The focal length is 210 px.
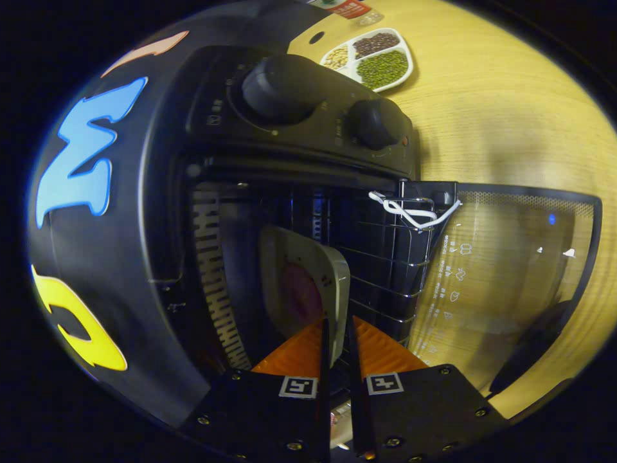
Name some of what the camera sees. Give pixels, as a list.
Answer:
- black electric oven (278, 213)
- square cream plate (337, 272)

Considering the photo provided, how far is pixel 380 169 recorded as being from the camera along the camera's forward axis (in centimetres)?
11.7

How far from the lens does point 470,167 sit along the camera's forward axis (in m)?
0.117

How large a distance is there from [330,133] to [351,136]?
15mm

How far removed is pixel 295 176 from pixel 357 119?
5.0 cm

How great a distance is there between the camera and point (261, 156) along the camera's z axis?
7.8cm

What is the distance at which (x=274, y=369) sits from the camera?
0.074m

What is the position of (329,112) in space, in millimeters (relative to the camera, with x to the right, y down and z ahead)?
(8, -67, 86)

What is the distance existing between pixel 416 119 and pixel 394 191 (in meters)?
0.091

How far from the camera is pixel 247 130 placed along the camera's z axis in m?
0.067

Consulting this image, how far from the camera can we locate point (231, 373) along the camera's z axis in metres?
0.061

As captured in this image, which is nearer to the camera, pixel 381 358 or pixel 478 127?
pixel 381 358

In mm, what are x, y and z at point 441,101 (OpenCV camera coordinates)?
(110, -132, 117)

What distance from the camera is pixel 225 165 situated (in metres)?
0.070

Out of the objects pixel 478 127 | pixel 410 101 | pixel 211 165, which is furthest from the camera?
pixel 410 101

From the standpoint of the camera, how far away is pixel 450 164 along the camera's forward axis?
12.9 cm

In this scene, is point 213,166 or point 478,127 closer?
point 213,166
